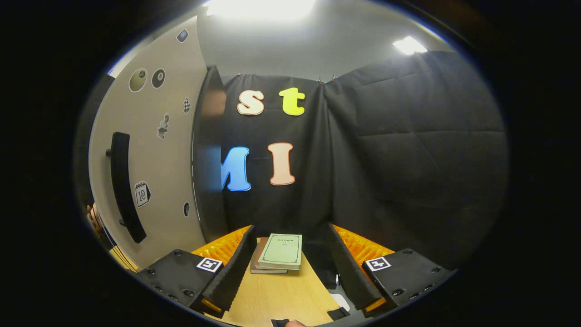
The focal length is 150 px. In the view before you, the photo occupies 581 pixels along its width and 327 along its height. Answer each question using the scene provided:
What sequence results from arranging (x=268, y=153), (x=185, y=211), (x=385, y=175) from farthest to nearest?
(x=268, y=153) → (x=385, y=175) → (x=185, y=211)

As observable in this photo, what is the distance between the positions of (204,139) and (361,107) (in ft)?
2.520

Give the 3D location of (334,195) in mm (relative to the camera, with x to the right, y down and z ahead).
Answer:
(268, 197, 844)

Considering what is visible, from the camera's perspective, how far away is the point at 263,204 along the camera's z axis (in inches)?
32.71

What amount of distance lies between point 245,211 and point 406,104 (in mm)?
1093

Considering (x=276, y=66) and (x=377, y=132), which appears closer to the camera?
(x=377, y=132)

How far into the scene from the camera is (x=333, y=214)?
2.813 ft

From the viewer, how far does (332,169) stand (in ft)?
2.792

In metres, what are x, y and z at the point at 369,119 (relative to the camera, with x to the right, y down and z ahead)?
(0.409, -0.283, 0.642)

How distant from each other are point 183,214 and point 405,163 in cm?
82.3

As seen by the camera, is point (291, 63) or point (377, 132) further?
point (291, 63)

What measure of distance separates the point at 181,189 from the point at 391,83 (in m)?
0.975

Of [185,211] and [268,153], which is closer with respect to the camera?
[185,211]

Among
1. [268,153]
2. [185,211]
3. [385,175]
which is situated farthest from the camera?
[268,153]

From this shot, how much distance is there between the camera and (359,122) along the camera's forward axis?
0.694 metres

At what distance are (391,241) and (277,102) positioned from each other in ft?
3.810

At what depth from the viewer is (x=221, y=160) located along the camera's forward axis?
779 mm

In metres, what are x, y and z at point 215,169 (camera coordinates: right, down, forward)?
(-0.315, 0.013, 0.542)

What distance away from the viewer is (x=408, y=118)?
46.0cm

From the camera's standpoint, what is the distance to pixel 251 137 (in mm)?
827

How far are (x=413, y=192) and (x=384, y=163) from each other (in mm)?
216

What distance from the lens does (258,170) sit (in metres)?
0.830

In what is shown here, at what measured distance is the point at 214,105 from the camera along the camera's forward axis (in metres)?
0.440
